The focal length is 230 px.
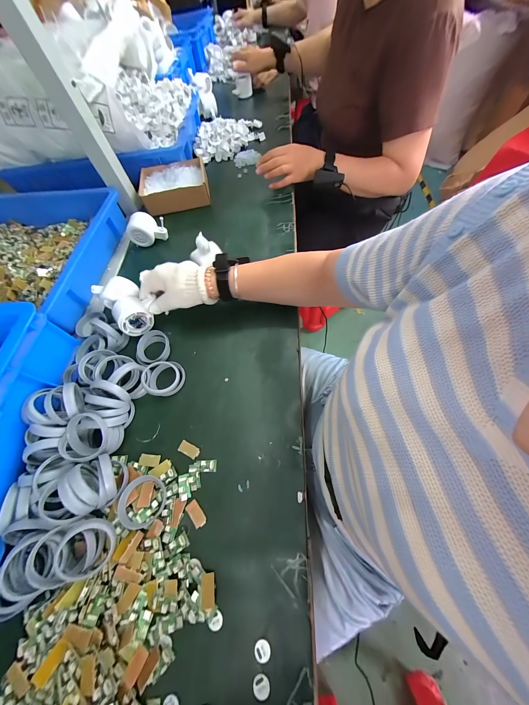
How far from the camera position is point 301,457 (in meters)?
0.322

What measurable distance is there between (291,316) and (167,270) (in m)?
0.227

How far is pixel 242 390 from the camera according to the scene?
37.7cm

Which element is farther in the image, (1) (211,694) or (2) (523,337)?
(1) (211,694)

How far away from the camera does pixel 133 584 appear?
27.5 centimetres

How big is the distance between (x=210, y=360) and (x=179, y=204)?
1.500 feet

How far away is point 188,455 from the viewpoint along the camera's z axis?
13.37 inches

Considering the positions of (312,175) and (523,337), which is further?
(312,175)

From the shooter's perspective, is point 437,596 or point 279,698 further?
point 279,698

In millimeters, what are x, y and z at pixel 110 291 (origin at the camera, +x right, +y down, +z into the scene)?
(-290, -114, 428)

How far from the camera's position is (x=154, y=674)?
0.820ft

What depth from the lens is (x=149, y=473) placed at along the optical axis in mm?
331

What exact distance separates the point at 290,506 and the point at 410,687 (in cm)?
99.0

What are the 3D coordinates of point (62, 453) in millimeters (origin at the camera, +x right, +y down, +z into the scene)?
(-275, 138, 309)

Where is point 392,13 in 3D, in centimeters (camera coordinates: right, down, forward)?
(25.2, -66.7, 44.8)

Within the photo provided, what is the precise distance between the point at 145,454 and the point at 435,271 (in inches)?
16.74

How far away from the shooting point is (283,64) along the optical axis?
2.760 ft

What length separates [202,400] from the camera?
37.3 cm

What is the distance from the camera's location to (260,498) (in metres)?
0.308

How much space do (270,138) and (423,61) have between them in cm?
44.9

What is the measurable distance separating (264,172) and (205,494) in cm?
68.9

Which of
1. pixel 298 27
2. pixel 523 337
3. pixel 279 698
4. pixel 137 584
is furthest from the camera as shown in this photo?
pixel 298 27

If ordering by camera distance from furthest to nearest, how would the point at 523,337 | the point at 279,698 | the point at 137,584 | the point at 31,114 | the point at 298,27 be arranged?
the point at 298,27 → the point at 31,114 → the point at 137,584 → the point at 279,698 → the point at 523,337
